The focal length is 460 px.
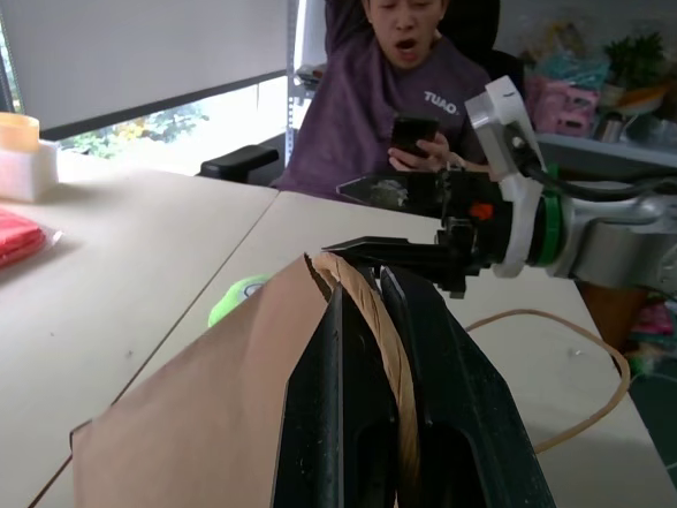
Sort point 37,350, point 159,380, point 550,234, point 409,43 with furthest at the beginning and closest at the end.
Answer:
point 409,43
point 37,350
point 550,234
point 159,380

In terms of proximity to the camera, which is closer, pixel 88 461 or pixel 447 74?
pixel 88 461

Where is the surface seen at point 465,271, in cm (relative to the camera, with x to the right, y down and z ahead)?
(7.9, 1.1, 28.5)

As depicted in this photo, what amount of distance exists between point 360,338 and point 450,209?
0.224m

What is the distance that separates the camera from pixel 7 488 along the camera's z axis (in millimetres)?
257

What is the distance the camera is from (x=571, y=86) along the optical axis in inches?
54.76

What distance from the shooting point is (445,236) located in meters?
0.282

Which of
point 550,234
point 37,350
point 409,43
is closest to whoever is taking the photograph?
point 550,234

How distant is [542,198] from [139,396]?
0.851 feet

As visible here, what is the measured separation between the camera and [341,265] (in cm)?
8.7

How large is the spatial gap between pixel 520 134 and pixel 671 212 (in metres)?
0.098

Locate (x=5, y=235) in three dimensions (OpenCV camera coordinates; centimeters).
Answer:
(-32.9, -1.8, 43.8)

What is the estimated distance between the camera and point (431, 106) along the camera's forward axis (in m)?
0.985

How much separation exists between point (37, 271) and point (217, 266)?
0.175 metres

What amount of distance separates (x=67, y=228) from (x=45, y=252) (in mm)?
56

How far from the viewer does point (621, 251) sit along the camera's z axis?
0.267 meters

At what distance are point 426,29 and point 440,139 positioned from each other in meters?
0.274

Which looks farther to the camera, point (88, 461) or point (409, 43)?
point (409, 43)

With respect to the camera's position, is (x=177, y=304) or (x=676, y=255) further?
(x=177, y=304)

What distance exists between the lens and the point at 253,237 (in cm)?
56.1

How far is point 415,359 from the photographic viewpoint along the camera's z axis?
0.219 ft

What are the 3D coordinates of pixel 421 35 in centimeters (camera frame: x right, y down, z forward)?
(16.9, -44.4, 91.5)

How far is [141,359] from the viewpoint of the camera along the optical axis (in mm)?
362
